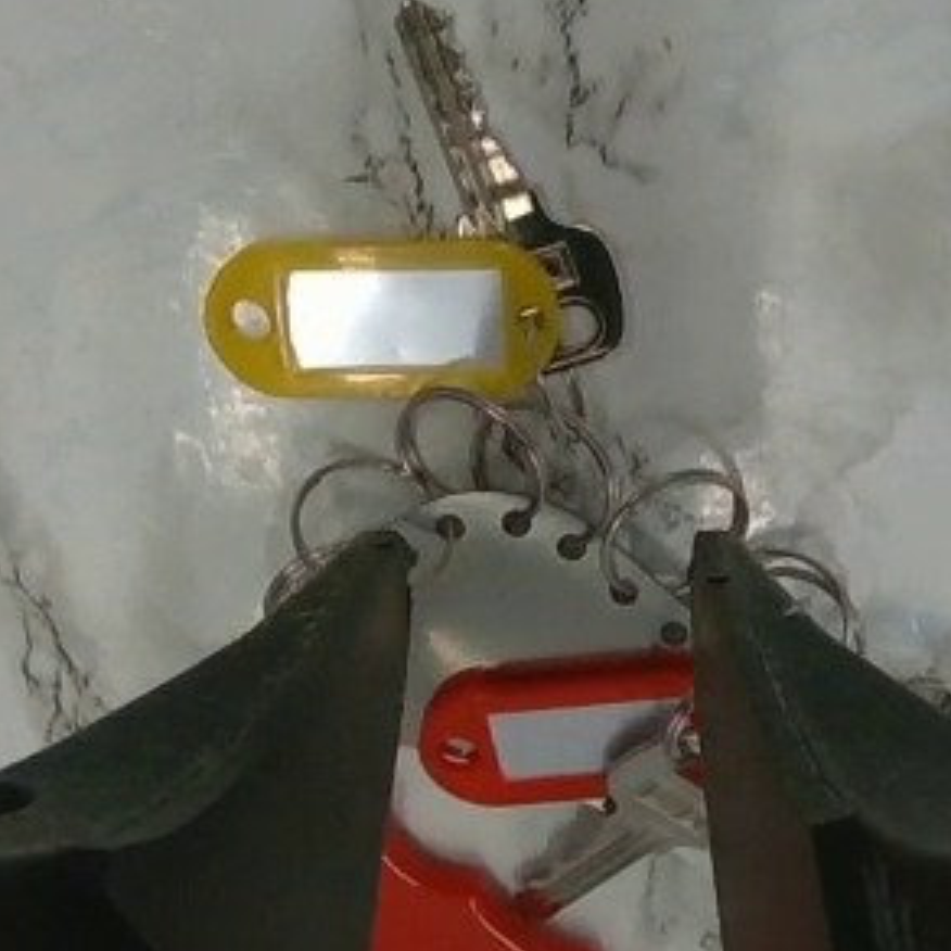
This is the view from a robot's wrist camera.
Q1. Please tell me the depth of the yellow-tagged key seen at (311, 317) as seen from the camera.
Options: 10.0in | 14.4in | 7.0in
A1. 7.0in

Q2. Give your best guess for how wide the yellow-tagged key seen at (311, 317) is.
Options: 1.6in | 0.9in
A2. 0.9in

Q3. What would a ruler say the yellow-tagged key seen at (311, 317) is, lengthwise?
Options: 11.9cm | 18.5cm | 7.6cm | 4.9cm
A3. 4.9cm

